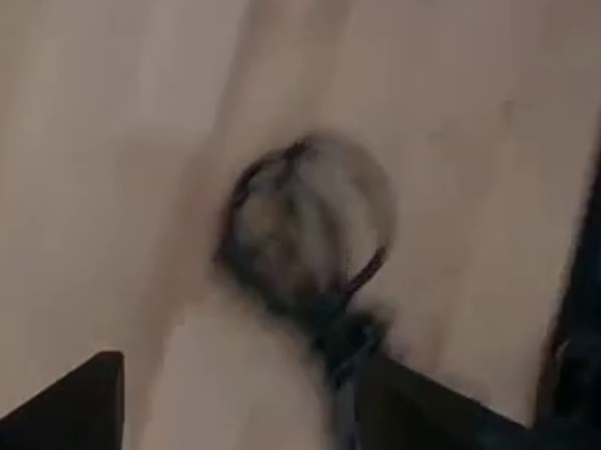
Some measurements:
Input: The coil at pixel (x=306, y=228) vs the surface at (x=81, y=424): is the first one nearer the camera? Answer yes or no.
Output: No
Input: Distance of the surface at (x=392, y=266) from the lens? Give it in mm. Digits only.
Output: 342
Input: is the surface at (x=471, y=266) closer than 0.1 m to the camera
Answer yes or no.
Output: No
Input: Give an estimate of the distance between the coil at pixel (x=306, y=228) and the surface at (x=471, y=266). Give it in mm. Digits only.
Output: 92
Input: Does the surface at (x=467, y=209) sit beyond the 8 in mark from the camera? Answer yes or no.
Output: Yes
